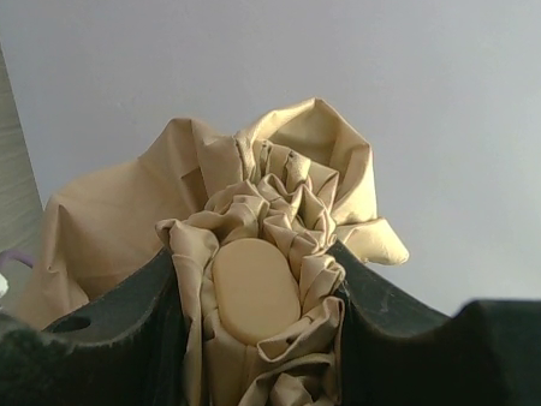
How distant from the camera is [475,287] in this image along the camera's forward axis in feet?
2.585

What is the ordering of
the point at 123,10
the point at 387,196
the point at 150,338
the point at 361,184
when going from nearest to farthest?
the point at 150,338 < the point at 361,184 < the point at 123,10 < the point at 387,196

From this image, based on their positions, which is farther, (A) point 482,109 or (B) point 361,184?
(A) point 482,109

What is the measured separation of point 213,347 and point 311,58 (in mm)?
654

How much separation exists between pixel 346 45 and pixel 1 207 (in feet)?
1.714

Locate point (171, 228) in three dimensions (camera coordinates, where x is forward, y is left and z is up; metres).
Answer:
(0.106, 0.022, -0.006)

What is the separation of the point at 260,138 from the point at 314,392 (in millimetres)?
67

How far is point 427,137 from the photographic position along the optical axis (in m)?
0.726

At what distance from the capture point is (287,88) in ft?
2.300

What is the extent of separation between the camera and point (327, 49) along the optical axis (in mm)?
691

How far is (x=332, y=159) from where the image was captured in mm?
142

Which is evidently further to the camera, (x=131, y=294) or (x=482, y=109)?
(x=482, y=109)

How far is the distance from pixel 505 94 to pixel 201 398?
75.6 cm

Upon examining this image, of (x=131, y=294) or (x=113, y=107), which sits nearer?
(x=131, y=294)

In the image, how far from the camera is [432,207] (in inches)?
29.61

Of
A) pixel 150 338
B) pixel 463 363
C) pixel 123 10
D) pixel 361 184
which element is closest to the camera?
pixel 463 363

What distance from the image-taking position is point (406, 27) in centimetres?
68.8

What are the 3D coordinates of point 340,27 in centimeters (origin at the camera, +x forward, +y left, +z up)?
(68.4, -10.4, 26.1)

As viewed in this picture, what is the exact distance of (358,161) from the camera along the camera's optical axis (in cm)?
13.8

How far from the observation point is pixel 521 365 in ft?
0.114

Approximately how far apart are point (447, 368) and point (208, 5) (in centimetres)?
70.3

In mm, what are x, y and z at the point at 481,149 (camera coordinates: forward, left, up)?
(733, -330, 84)

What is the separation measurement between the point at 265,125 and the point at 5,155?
59.7 cm
